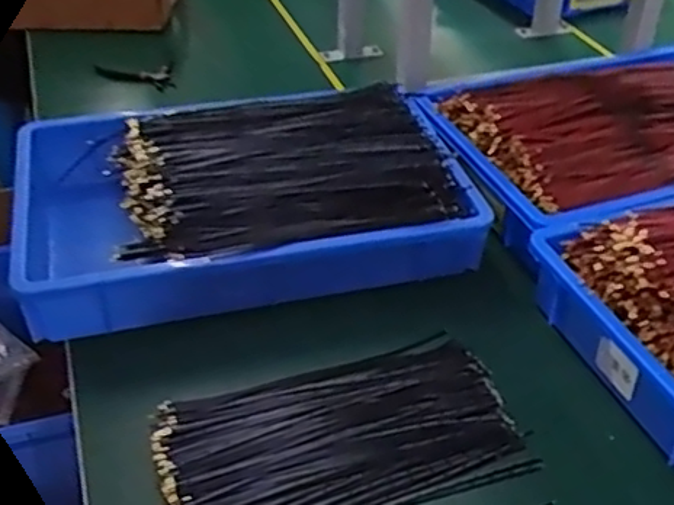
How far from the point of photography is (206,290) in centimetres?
72.8

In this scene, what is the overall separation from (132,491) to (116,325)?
0.173 meters

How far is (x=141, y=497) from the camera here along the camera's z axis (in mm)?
601

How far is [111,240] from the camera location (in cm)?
78.9

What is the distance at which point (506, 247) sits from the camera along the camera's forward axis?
86.1 cm

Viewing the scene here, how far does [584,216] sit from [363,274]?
217 millimetres

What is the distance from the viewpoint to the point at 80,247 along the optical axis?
799 millimetres

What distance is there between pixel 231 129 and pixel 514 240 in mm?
307

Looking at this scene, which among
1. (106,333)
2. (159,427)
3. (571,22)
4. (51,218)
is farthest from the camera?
(571,22)

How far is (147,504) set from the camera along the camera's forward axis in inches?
23.46

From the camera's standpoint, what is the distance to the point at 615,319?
679mm

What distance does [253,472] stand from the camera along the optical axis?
618mm

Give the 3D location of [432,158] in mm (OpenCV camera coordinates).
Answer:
(91, -89, 794)

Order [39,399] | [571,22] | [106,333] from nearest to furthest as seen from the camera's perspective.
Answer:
1. [106,333]
2. [39,399]
3. [571,22]

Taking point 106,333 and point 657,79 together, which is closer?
point 106,333

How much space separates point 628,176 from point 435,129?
8.10 inches

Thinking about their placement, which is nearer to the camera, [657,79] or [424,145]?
[424,145]

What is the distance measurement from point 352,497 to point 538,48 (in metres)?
0.969

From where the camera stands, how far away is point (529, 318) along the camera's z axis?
0.780 meters

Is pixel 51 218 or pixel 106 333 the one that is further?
pixel 51 218

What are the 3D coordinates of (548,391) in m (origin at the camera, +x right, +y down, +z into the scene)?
(0.185, 0.122, 0.725)

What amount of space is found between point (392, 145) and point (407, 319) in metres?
0.167

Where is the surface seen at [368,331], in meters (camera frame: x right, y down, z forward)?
(0.028, 0.072, 0.756)
